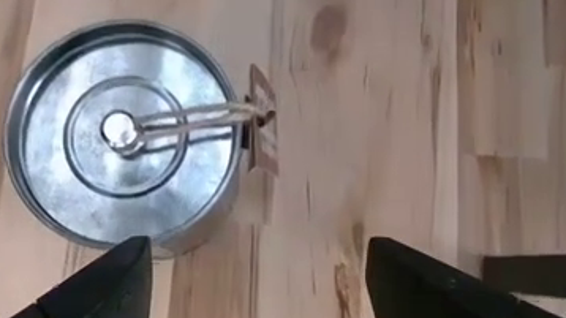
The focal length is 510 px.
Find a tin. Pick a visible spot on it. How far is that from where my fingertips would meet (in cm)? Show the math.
Where the fingertips would meet: pixel (269, 254), depth ≈ 10.9 cm
Tin: pixel (124, 71), depth ≈ 16.9 cm
Forward = object depth - fingertip depth = 16.9 - 10.9 = 6.0 cm
Right of the fingertips ≈ -4.2 cm
Down from the fingertips ≈ -5.0 cm
Distance = √(forward² + right² + down²) = √(6.0² + (-4.2)² + (-5.0)²) = 8.9 cm
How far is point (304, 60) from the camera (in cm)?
26.0
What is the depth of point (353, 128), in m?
0.251
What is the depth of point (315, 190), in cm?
24.6
